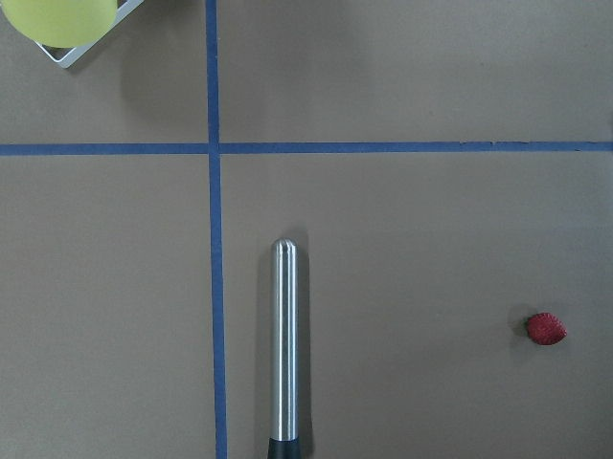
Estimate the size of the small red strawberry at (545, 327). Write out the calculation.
Real size ≈ 3.0 cm
Edge pixels: (533, 340), (556, 317)
Size in the image = √((556 - 533)² + (340 - 317)²) = 33 px
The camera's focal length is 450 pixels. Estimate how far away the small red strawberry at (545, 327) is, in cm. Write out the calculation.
Depth = focal length × real size / size in the image = 450 × 3.0 / 33 = 40.9 cm
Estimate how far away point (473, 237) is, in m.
0.427
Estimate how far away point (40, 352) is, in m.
0.382
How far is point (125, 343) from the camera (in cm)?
39.0
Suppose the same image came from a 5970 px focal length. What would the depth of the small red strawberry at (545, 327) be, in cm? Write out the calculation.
Depth = focal length × real size / size in the image = 5970 × 3.0 / 33 = 542.7 cm
